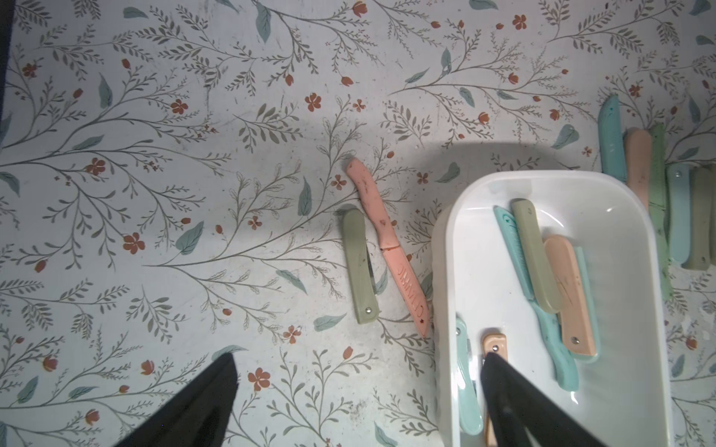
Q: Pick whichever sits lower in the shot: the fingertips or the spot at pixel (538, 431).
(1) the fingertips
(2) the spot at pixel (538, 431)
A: (2) the spot at pixel (538, 431)
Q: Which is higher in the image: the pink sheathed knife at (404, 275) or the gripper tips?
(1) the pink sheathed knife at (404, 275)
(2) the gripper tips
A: (1) the pink sheathed knife at (404, 275)
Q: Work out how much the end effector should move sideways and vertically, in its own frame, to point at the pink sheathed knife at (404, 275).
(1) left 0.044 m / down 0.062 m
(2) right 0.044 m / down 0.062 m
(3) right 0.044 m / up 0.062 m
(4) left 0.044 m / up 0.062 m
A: (2) right 0.044 m / down 0.062 m
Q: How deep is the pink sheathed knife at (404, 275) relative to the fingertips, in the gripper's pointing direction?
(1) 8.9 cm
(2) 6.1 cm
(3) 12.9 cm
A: (3) 12.9 cm
